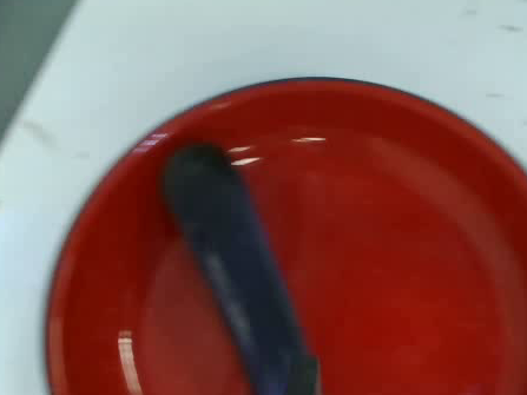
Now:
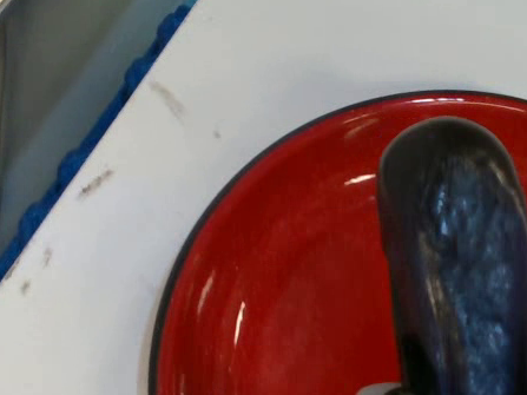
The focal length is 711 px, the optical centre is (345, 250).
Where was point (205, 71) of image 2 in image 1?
[69, 103]
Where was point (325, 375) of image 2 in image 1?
[193, 340]
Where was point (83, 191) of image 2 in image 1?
out of view
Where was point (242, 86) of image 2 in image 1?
[102, 111]
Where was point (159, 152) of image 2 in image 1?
[36, 178]
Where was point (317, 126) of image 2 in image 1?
[158, 133]
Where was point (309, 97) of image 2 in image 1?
[161, 110]
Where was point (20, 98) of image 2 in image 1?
out of view
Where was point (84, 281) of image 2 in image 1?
out of view
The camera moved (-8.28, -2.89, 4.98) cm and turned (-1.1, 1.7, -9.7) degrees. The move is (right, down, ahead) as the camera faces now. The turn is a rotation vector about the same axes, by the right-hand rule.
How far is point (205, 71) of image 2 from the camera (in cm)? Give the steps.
Same point in image 1: (69, 103)
Lens distortion: small
Without the rotation = (69, 103) rotated by (1.1, -1.7, 9.7) degrees = (74, 40)
Shift in x = 74 - 205 = -131 px
Pixels from centre = 74 - 345 = -271 px
Depth = (focal length * move right - pixels from centre * move ahead) / shift = (711 * (-8.28) - (-271) * 4.98) / (-131) = (-5887.08 - (-1349.58)) / (-131) = -4537.5 / (-131) = 34.6 cm
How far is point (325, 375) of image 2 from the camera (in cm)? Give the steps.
Same point in image 1: (193, 340)
Lens distortion: small
Without the rotation = (193, 340) rotated by (1.1, -1.7, 9.7) degrees = (159, 298)
Shift in x = 159 - 325 = -166 px
Pixels from centre = 159 - 345 = -186 px
Depth = (focal length * move right - pixels from centre * move ahead) / shift = (711 * (-8.28) - (-186) * 4.98) / (-166) = (-5887.08 - (-926.28)) / (-166) = -4960.8 / (-166) = 29.9 cm
